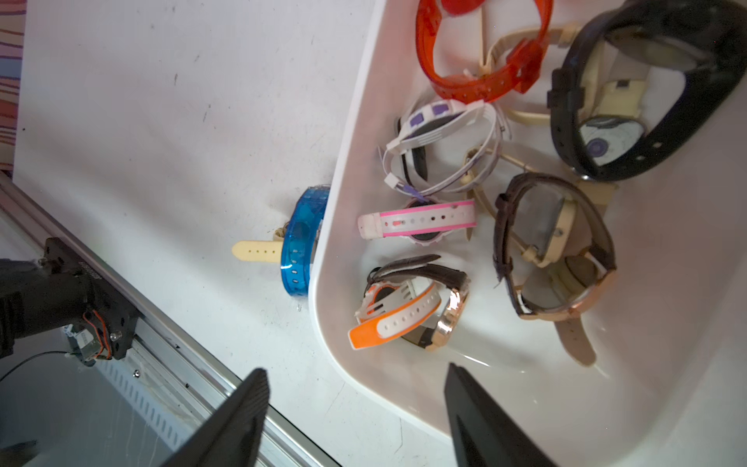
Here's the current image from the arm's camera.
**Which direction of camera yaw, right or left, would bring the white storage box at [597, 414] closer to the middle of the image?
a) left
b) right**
b

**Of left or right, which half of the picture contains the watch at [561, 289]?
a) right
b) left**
a

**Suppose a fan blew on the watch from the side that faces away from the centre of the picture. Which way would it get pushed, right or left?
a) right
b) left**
b

